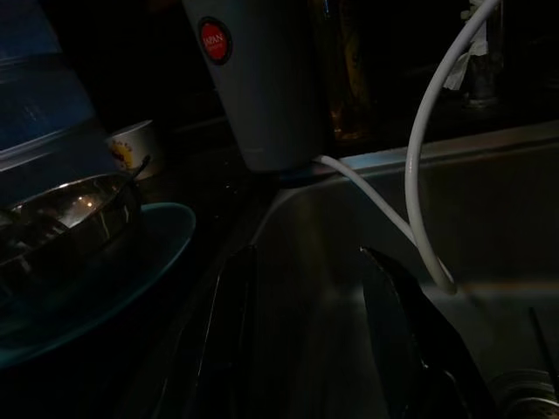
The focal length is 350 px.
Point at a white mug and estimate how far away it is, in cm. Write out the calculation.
Location: (134, 145)
Endpoints: (118, 160), (160, 143)
Apparent size = sqrt((160 - 118)^2 + (160 - 143)^2) = 45 px
True size ≈ 7.3 cm
Depth = focal length * true size / apparent size = 350 * 7.3 / 45 = 56.8 cm
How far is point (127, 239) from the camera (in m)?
0.264
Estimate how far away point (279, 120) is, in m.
0.407
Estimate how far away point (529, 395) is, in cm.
35.4
